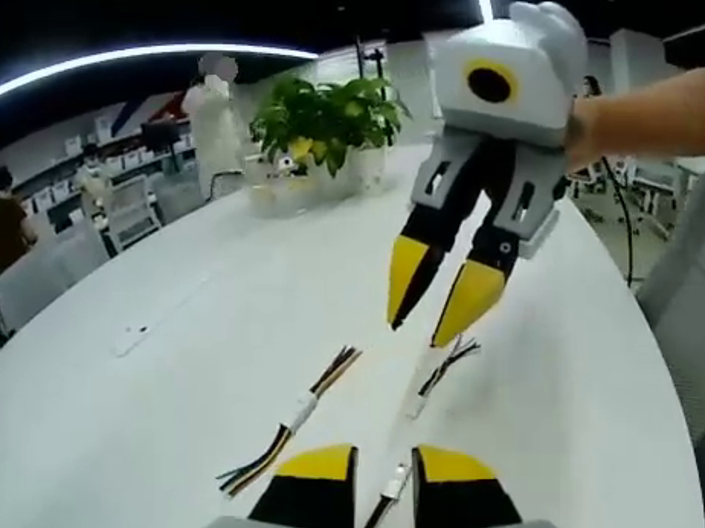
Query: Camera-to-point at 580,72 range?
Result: 120 millimetres
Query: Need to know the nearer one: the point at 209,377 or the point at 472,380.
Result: the point at 472,380
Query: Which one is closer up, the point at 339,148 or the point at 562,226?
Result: the point at 562,226
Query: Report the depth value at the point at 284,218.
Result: 702 millimetres
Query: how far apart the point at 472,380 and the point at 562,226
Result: 386 millimetres
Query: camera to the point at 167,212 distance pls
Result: 2590 millimetres
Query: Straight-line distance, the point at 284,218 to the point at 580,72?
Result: 641 millimetres
